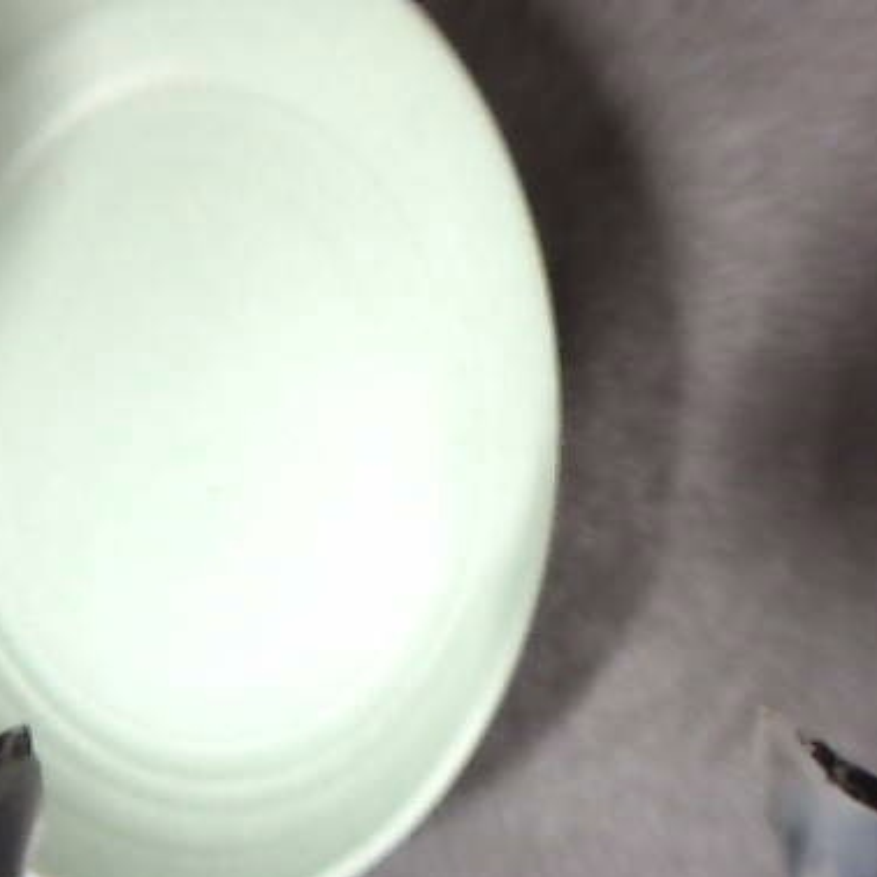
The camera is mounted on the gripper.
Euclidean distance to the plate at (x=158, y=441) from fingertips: 121 millimeters
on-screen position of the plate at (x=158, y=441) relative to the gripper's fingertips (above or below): above
